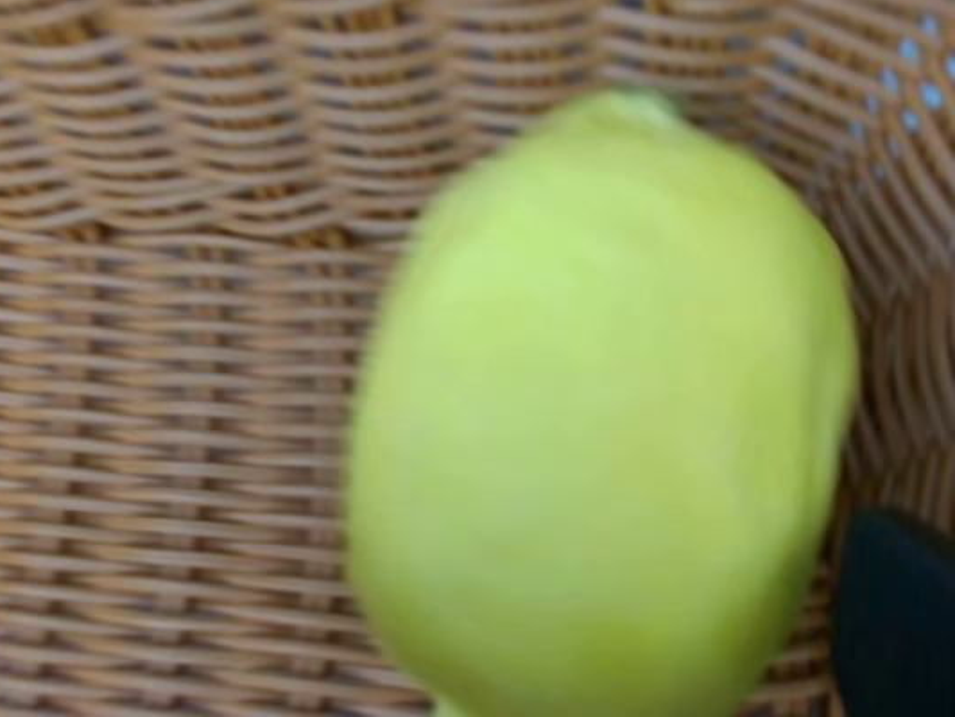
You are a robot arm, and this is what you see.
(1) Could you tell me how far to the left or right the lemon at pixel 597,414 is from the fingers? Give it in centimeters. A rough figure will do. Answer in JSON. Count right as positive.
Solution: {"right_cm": 2}
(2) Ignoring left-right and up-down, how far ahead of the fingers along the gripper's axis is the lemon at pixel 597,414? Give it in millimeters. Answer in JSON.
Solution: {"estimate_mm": 5}
